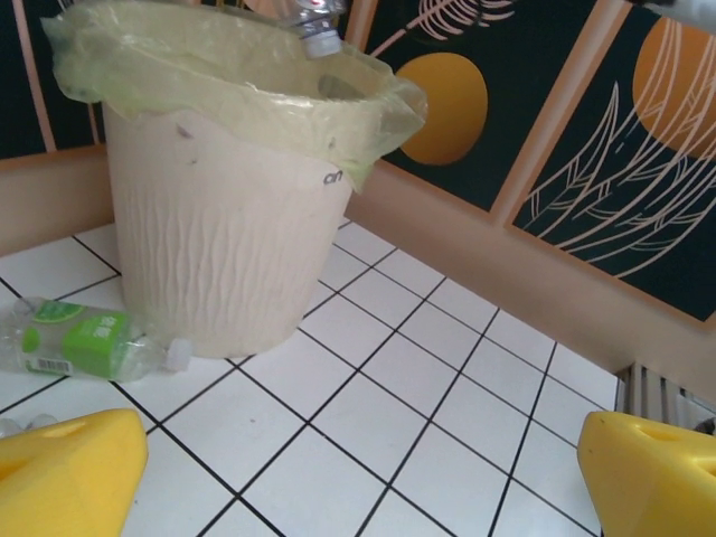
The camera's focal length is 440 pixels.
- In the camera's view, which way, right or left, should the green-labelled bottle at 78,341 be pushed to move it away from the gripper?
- Left.
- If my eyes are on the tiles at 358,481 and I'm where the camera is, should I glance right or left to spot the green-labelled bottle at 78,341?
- Left.
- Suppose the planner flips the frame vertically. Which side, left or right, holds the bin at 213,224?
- Left.
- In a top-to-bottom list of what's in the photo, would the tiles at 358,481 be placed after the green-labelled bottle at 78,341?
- Yes.
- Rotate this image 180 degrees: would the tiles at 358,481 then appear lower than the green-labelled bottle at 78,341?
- No.
